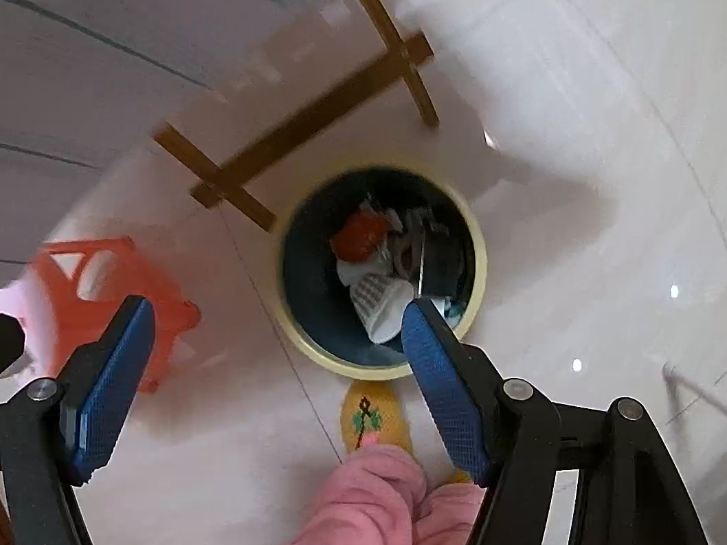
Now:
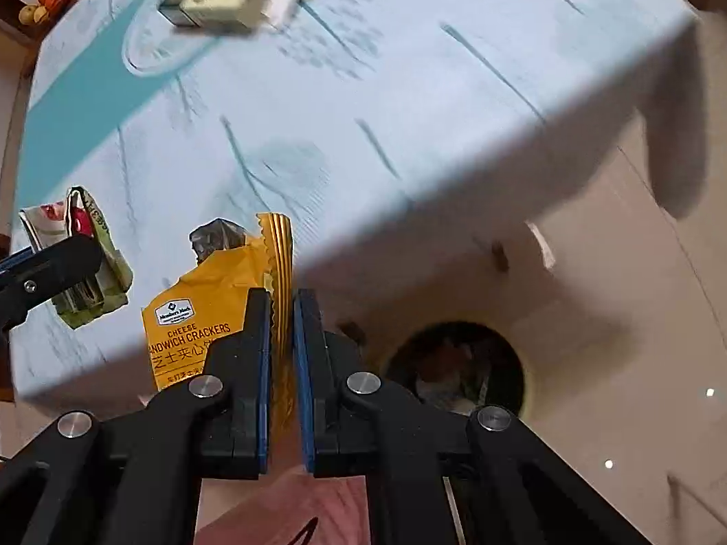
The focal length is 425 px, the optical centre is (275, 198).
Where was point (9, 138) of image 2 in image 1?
out of view
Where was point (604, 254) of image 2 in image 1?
[553, 104]
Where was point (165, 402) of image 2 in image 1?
on the gripper
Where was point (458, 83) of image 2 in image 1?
out of view
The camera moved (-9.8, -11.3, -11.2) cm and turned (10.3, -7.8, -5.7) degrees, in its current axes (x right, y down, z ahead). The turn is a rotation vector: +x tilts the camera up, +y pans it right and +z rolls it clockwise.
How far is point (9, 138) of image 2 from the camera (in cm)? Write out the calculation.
Same point in image 1: out of view, so can't triangulate
Estimated depth ≈ 236.6 cm
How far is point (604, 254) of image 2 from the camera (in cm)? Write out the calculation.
Same point in image 1: (553, 104)
Lens distortion: too large to triangulate
Estimated depth ≈ 62.9 cm
